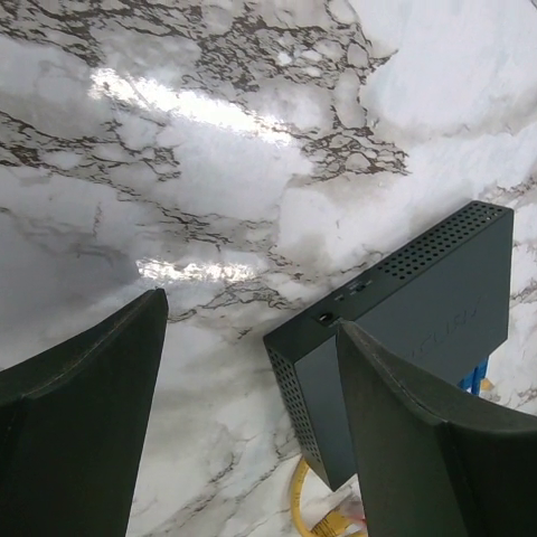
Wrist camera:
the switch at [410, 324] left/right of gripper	right
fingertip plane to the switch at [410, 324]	1.7 in
